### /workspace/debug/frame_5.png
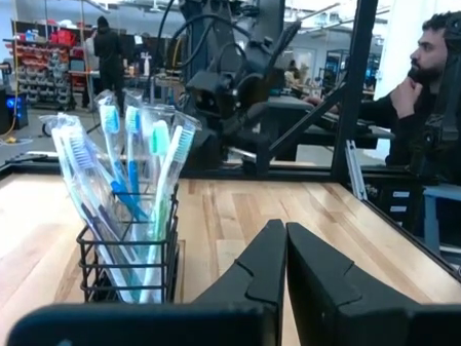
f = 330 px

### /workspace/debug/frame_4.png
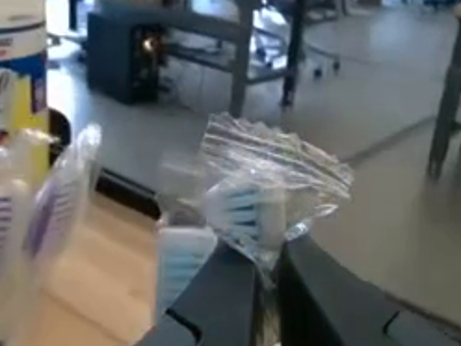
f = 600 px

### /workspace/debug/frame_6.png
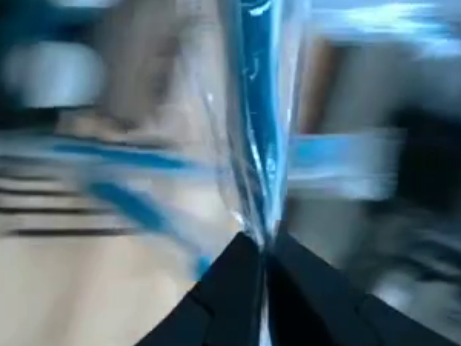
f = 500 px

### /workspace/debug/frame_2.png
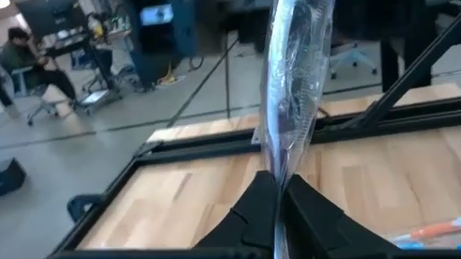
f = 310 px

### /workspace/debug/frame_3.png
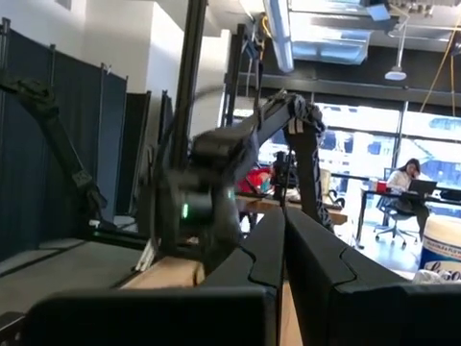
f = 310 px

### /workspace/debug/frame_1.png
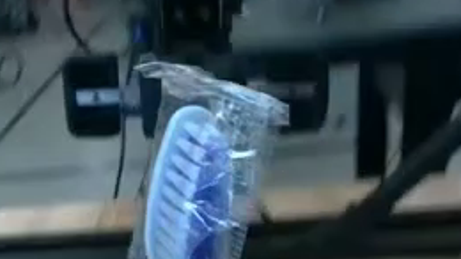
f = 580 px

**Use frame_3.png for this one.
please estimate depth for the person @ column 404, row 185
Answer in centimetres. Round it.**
346

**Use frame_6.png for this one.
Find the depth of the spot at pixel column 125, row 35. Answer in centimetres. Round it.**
29

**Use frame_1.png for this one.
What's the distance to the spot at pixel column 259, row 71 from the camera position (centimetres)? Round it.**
45

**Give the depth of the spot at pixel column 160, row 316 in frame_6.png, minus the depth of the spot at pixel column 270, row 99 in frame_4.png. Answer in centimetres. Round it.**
-318

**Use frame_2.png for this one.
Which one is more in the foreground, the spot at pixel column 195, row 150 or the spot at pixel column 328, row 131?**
spot at pixel column 328, row 131

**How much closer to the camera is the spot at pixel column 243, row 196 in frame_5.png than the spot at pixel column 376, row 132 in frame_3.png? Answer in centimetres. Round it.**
348

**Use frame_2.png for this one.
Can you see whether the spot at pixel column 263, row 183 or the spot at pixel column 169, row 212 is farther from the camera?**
spot at pixel column 169, row 212

